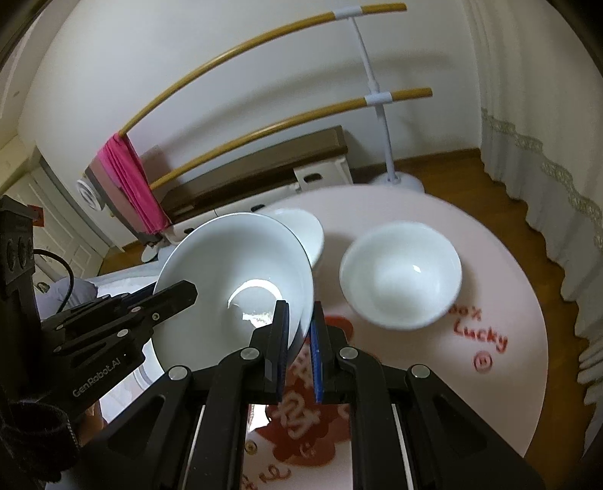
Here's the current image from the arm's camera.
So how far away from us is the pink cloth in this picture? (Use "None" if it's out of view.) 48.7 in.
